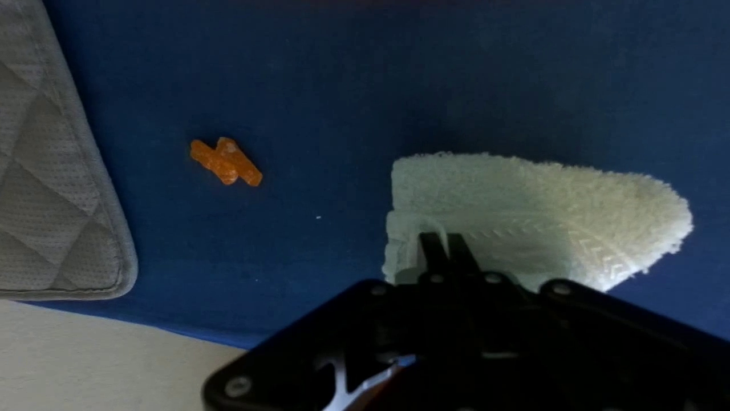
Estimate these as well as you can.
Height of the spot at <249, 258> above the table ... 0.000 meters
